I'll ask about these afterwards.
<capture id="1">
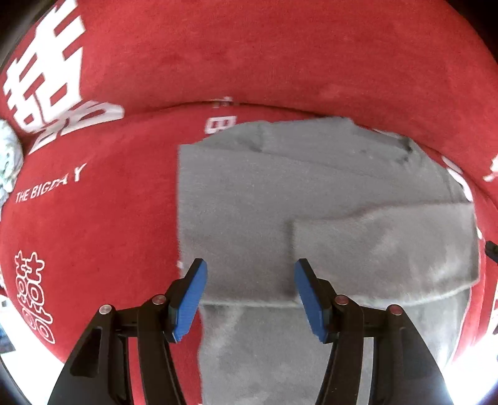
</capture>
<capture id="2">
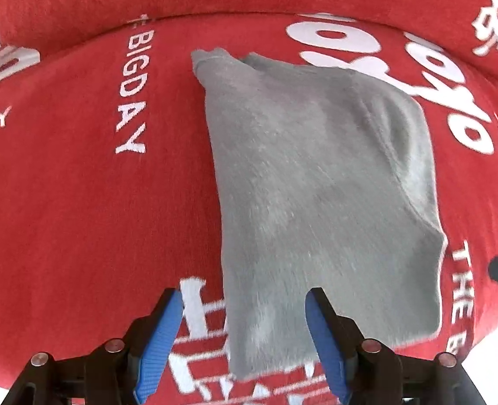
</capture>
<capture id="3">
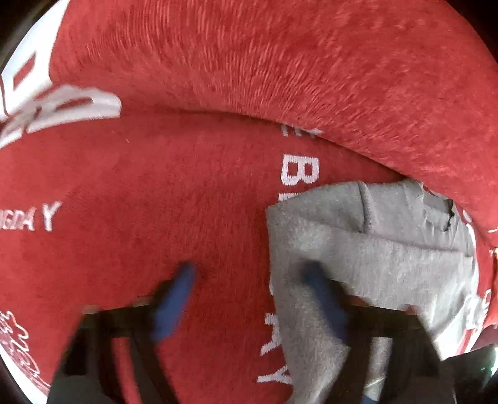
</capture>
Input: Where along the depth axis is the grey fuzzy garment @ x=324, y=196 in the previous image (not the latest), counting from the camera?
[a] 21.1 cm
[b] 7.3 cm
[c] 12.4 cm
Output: a
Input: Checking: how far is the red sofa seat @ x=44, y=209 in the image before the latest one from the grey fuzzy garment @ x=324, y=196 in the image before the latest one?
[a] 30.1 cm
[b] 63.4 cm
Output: a
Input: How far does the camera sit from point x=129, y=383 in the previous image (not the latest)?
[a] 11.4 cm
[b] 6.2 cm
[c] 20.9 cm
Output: b
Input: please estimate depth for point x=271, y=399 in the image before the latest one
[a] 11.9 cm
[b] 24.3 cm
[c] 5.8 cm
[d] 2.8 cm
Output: b
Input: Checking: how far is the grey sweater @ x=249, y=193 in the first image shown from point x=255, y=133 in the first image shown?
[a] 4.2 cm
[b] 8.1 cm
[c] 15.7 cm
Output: b
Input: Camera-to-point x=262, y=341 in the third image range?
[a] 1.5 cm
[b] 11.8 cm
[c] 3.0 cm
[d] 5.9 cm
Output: b
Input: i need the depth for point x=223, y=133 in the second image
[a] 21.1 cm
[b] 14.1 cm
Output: a
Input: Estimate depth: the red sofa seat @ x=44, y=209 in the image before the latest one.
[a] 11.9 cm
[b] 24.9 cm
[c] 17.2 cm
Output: b
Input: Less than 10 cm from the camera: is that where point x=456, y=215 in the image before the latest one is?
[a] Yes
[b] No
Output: b
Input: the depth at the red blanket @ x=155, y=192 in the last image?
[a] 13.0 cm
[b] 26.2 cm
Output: a
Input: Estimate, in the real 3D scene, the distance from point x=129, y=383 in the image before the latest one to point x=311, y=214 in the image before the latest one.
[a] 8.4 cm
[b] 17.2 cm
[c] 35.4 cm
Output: b
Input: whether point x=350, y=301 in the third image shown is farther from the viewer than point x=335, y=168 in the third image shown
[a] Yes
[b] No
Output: b
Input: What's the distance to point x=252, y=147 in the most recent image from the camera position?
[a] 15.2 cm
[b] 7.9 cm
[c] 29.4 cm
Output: a
